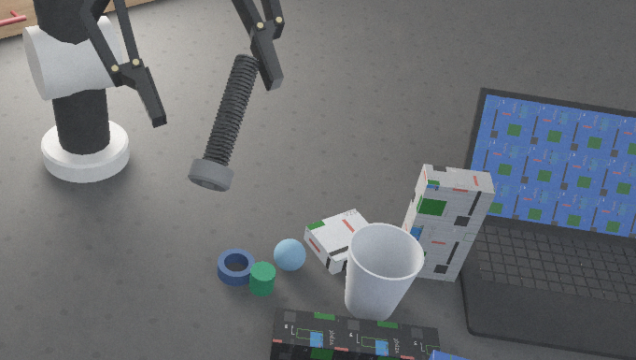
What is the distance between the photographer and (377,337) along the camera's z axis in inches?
27.25

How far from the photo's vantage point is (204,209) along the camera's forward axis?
0.860m

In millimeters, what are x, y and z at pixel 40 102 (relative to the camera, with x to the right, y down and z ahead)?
(-471, -132, 995)

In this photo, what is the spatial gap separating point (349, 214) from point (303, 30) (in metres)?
0.611

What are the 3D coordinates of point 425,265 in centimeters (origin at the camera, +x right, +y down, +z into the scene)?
(14.4, 11.4, 80.8)

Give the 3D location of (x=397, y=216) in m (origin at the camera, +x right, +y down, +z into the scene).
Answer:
(0.120, 0.055, 0.913)

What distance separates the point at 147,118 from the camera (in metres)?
1.005

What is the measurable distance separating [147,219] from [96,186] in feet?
0.335

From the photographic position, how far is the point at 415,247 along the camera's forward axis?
734mm

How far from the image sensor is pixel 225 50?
1.216 metres

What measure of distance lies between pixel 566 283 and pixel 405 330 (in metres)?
0.278

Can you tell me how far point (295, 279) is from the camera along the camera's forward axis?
0.789m

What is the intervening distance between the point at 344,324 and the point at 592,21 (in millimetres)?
1261

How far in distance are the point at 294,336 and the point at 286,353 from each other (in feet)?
0.081

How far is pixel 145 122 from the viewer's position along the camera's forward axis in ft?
3.263

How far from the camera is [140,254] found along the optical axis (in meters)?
0.779

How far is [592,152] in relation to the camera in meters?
0.900
